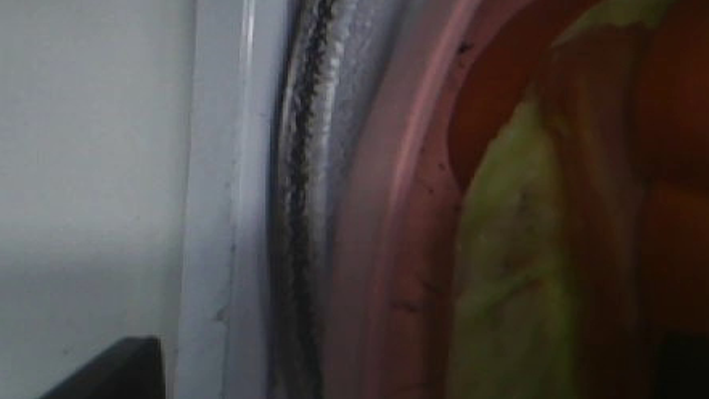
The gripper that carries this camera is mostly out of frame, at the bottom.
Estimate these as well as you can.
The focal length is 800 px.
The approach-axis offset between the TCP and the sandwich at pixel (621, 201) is 30 mm.
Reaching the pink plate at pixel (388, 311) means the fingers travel 3 mm left, 15 mm up and 3 mm back.
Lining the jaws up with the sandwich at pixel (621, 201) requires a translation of 38 mm right and 19 mm up.
